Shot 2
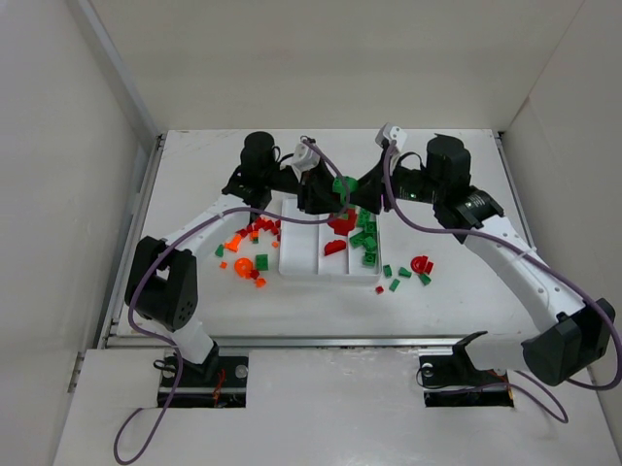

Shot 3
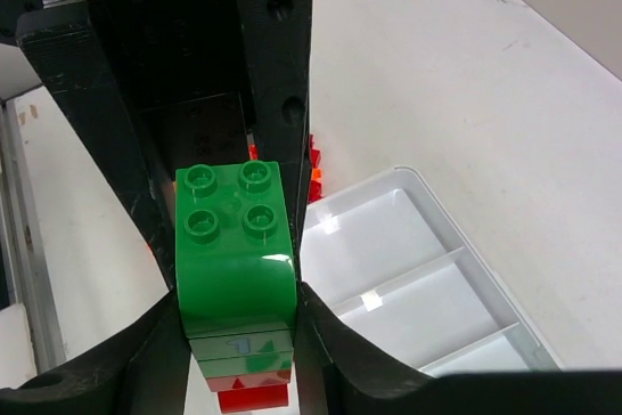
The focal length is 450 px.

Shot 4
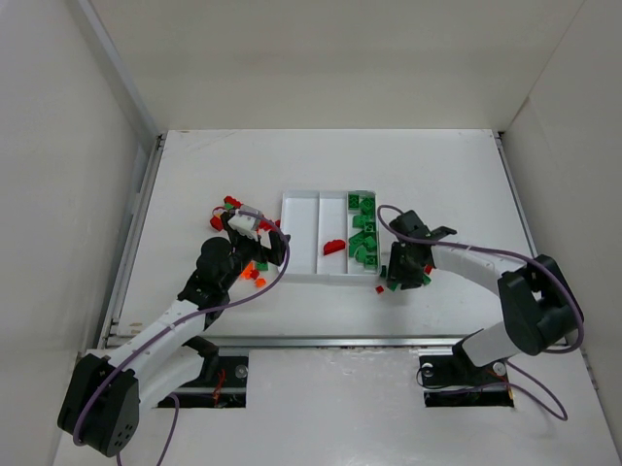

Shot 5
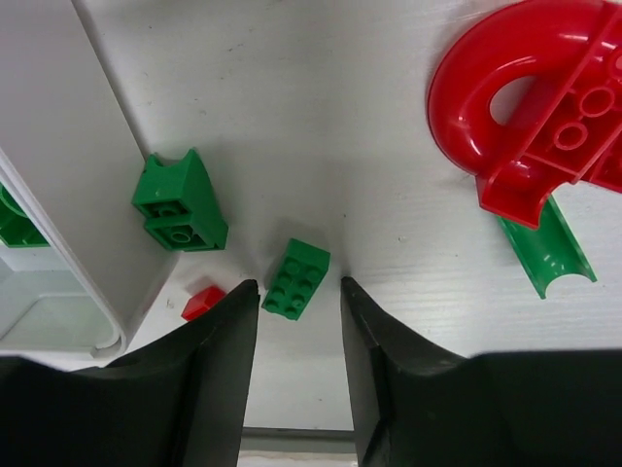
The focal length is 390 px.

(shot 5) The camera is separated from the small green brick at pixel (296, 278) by 13.9 centimeters.
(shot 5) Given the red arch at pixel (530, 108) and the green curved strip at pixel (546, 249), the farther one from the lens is the green curved strip.
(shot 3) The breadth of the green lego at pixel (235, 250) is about 3.1 centimeters.
